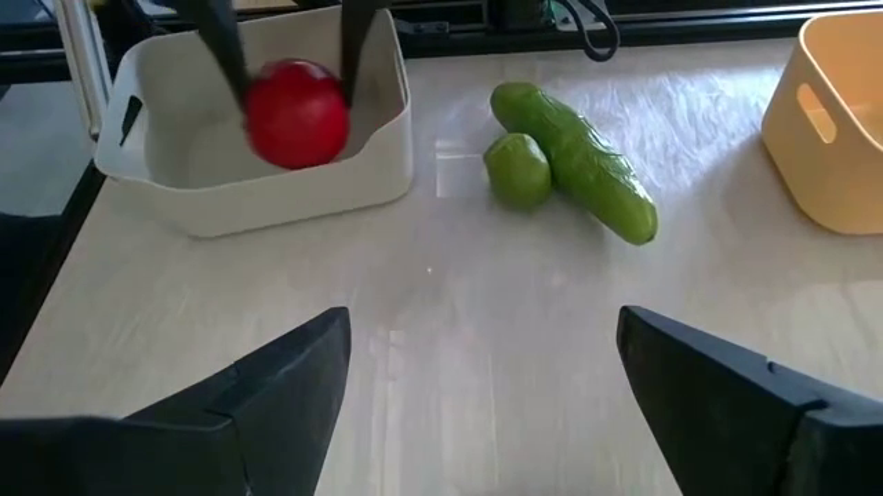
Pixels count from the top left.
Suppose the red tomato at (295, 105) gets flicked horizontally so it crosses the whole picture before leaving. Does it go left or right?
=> right
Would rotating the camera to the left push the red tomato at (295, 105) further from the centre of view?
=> no
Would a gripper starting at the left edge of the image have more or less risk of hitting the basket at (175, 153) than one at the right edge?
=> more
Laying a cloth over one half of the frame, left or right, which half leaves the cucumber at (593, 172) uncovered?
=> left
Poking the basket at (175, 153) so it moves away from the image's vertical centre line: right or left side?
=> right
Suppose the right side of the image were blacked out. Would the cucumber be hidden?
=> yes
